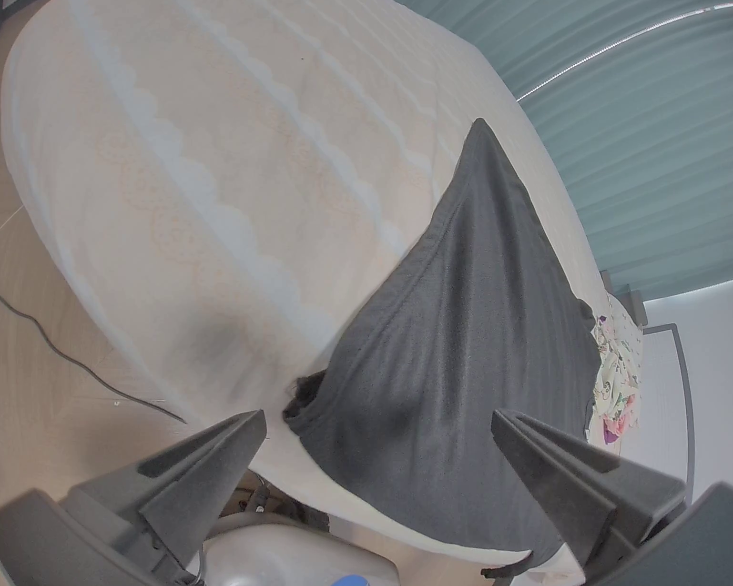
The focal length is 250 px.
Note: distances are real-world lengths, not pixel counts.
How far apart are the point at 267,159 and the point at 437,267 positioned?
123 millimetres

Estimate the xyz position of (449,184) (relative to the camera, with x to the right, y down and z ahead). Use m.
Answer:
(0.074, -0.099, 0.206)

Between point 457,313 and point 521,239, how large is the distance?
18.5cm

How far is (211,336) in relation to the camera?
88 mm

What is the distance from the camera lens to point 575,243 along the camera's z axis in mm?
656

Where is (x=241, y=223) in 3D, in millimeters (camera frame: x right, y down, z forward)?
(-54, -30, 98)

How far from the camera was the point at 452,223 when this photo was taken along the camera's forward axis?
0.616 feet

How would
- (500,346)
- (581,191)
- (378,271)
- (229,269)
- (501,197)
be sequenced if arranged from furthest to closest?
(581,191) → (501,197) → (500,346) → (378,271) → (229,269)

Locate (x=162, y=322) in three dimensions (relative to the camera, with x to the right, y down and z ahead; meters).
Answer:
(-0.080, 0.011, 0.080)

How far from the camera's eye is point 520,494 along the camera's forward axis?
0.588 feet

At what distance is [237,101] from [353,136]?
0.076 m

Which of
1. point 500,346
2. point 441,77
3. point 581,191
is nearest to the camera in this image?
point 500,346

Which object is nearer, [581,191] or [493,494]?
[493,494]

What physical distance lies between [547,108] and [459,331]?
65.98 inches

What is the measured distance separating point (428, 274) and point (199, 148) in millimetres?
144

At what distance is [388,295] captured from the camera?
136 millimetres

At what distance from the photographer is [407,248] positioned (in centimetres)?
15.6

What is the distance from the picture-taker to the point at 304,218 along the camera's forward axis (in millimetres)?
116

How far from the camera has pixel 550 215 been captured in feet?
1.570

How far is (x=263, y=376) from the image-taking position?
0.096 m

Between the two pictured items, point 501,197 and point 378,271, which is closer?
point 378,271

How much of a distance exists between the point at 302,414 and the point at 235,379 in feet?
0.103

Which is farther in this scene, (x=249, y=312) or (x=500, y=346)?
(x=500, y=346)
